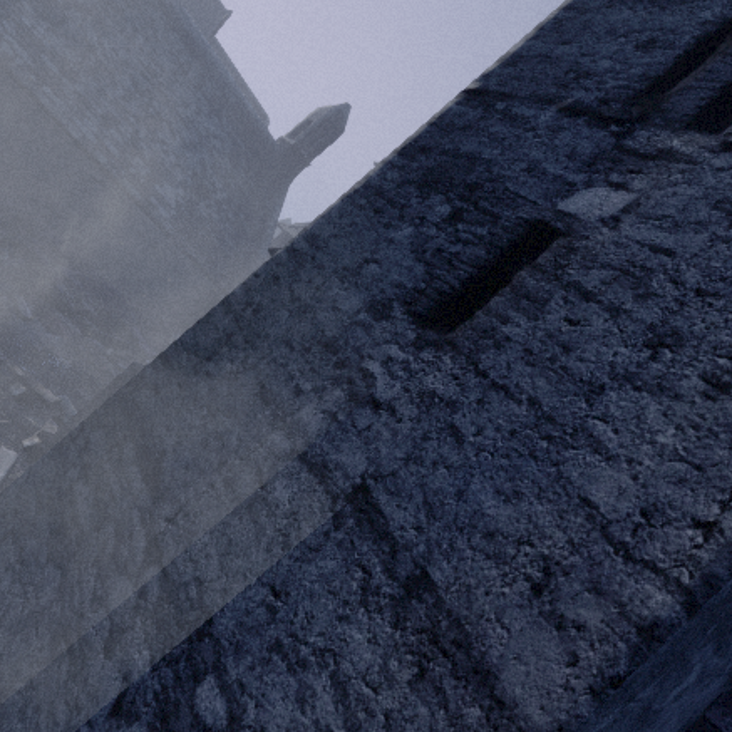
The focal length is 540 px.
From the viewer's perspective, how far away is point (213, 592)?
98.0 inches

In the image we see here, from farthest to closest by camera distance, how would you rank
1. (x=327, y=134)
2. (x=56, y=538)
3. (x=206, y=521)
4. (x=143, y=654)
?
(x=327, y=134)
(x=56, y=538)
(x=206, y=521)
(x=143, y=654)

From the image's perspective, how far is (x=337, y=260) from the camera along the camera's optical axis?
3.61 m

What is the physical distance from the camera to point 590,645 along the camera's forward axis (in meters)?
1.65

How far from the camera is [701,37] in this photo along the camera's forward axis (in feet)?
10.3

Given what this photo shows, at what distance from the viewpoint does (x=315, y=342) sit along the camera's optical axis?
3.21 meters

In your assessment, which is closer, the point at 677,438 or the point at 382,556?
the point at 677,438

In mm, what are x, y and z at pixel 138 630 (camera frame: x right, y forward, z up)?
(-1100, 2572, -1284)

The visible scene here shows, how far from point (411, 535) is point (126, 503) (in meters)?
1.90

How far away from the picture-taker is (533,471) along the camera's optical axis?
81.9 inches

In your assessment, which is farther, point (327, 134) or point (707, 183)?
point (327, 134)

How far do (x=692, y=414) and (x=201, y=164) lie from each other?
903 inches

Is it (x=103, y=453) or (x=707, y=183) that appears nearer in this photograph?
(x=707, y=183)

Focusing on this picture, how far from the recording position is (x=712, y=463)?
1.79 metres

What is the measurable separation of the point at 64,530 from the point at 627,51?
15.1 feet

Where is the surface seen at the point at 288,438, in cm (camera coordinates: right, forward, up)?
(-41, 285, -39)

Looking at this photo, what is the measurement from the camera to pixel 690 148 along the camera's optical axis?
2.67m

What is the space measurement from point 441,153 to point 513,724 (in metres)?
3.35

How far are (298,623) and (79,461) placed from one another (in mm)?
2304

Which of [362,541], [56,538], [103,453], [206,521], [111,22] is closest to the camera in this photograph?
[362,541]

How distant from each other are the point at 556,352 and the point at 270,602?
1.66 m

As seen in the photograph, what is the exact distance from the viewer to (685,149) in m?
2.68

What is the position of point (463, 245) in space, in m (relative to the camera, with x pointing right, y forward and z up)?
(0.56, 3.08, 0.68)
